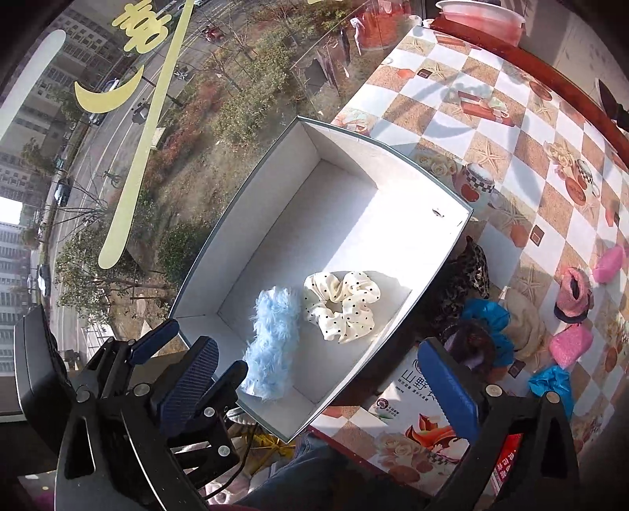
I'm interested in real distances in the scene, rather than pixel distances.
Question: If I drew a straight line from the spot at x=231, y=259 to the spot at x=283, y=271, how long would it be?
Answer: It comes to 6.9 cm.

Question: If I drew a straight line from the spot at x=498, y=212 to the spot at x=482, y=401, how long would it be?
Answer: It comes to 27.6 cm.

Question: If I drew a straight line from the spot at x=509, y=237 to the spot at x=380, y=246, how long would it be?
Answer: It comes to 17.4 cm.

